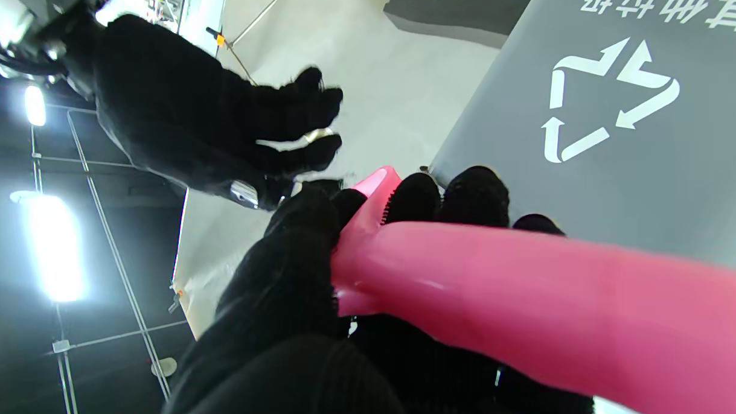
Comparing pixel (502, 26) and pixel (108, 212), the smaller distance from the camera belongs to pixel (502, 26).
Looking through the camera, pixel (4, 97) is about 12.2ft away.
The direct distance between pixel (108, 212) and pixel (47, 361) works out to 5.9ft.
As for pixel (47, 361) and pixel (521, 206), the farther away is pixel (47, 361).
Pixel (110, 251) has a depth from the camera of 10.1ft.
